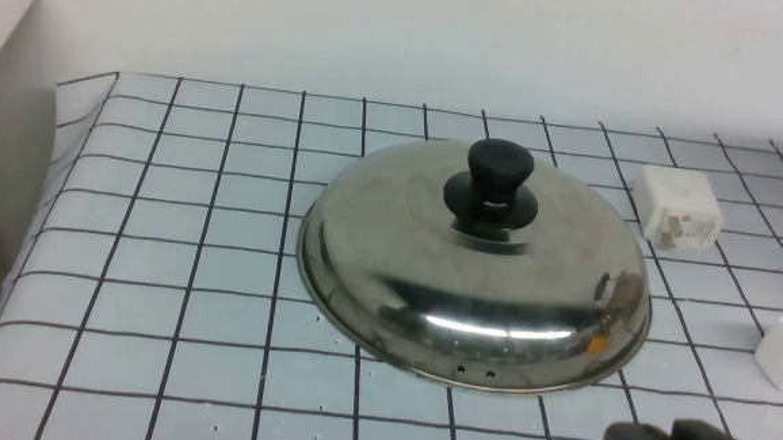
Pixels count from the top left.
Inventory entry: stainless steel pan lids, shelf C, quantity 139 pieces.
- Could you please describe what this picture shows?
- A shiny metal lid with a black knob rests on a white surface with a dark grid pattern, with a small white cube-like object behind it to the right and part of another white object at the right edge.
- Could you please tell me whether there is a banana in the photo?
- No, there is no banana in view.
- What distance is the object near (187, 347) from the camera at?
- I'd say 0.439 m.
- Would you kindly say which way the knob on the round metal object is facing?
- Facing up
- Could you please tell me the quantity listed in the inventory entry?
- 139 pieces
- How long is the lid near (476, 272) in actual size?
- It's about 0.212 m long.
